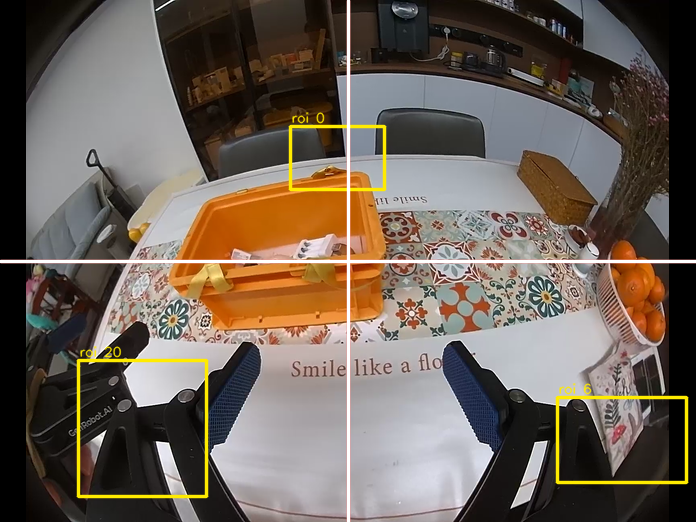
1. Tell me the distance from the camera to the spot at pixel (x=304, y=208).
41.0 centimeters
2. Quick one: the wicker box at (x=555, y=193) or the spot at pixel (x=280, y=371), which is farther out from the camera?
The wicker box at (x=555, y=193)
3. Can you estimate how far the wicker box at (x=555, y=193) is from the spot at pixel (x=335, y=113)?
114.0 centimeters
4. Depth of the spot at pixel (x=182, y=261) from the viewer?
30.1 centimeters
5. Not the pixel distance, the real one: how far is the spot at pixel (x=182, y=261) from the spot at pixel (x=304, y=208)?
22.0 centimeters
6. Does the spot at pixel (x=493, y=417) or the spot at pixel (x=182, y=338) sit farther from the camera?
The spot at pixel (x=182, y=338)
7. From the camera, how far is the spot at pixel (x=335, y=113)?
113.7 centimeters
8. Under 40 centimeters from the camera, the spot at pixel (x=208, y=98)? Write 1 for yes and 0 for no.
0
